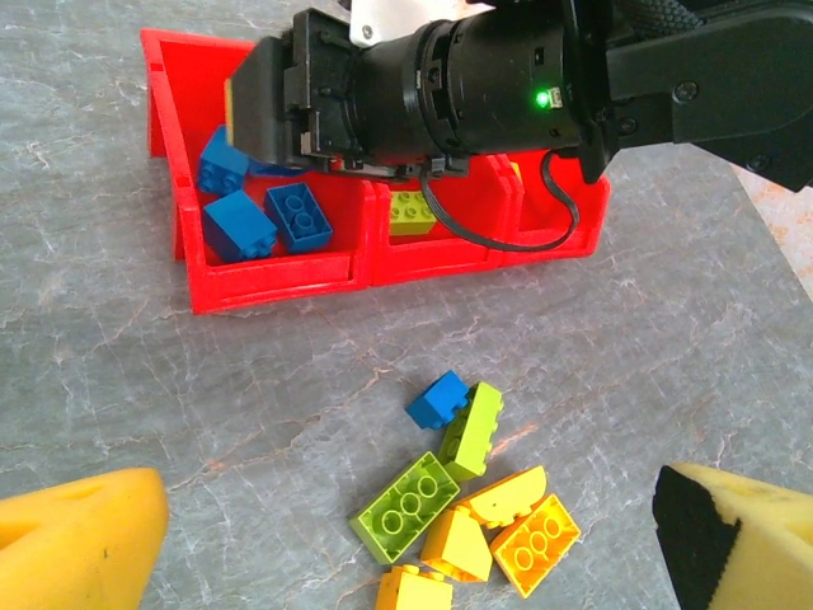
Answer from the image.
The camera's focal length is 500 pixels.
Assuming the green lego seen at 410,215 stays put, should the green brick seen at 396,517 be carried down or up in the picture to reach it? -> up
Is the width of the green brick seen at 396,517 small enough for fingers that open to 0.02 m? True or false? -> false
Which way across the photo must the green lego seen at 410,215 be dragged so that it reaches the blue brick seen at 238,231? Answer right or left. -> left
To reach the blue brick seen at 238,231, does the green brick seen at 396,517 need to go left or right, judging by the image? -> left
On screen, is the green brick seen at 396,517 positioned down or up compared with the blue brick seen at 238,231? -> down
